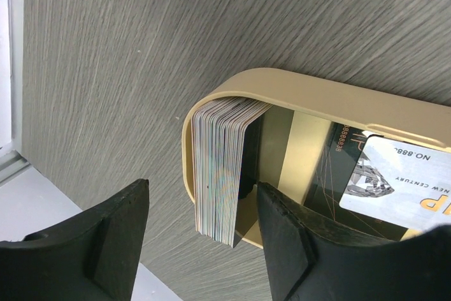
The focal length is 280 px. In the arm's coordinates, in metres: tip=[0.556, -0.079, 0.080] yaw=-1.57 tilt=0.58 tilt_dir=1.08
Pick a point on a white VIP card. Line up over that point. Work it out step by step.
White VIP card: pixel (411, 189)
Going straight down, the gripper lands at: (201, 182)
Gap right in the picture ≈ 0.100 m
Gap up in the picture ≈ 0.000 m
Picture right, in the arm's axes = (cos(yaw), sin(yaw)) = (cos(-1.57), sin(-1.57)) = (0.001, -1.000)
Picture up, in the arm's axes = (-sin(yaw), cos(yaw)) = (1.000, 0.001)
Move = gap right × picture right + gap up × picture up = 0.100 × (0.001, -1.000) + 0.000 × (1.000, 0.001) = (0.000, -0.100) m
Goal = tip + move = (0.556, -0.079) + (0.000, -0.100) = (0.556, -0.179) m
Distance to move = √(0.000² + (-0.100)²) = 0.100 m
Lined up before the move (within 0.02 m)? 0.100 ≥ 0.02, so no
